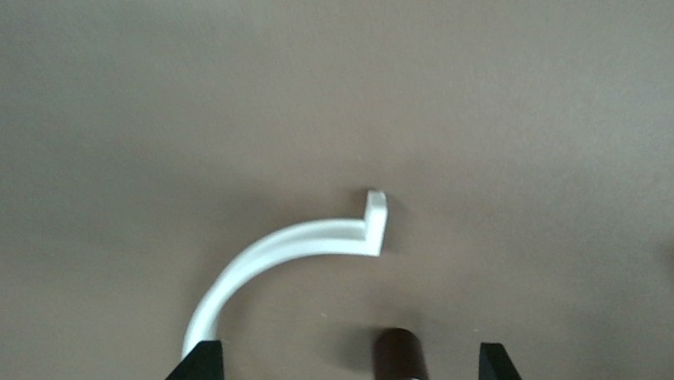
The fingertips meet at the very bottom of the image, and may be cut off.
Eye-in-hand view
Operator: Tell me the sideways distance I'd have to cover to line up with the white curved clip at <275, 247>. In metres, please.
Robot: My estimate is 0.040 metres to the left.
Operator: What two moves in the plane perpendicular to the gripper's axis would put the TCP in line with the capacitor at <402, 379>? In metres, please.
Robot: Shift 0.021 metres to the right and 0.029 metres down.
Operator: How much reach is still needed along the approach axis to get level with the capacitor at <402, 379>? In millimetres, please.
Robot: Roughly 50 millimetres.
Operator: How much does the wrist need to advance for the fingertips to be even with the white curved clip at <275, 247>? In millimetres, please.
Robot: Estimated 58 millimetres.
